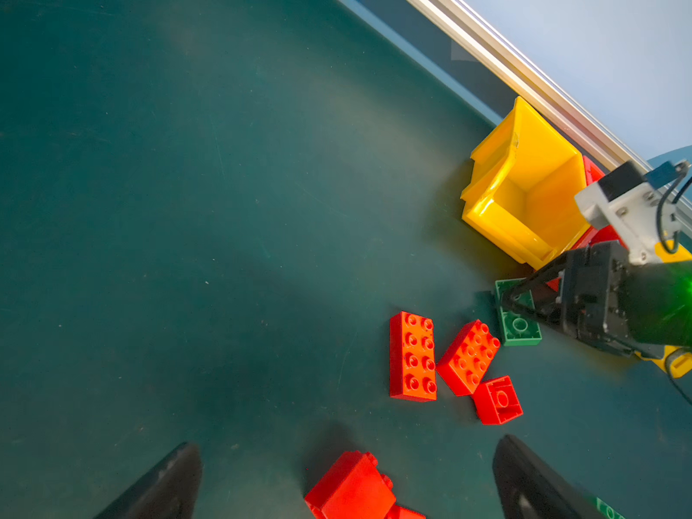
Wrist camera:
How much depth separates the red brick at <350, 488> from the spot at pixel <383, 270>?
Around 4.5 inches deeper.

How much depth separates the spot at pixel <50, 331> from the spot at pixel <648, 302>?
Around 1.3 inches deeper.

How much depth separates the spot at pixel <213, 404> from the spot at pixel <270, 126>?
Around 4.5 inches deeper.

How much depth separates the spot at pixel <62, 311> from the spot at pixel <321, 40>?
Around 8.7 inches deeper.

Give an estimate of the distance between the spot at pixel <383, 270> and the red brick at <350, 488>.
roughly 6.4 inches

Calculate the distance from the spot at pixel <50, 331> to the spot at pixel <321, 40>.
Roughly 15.6 inches in a straight line.

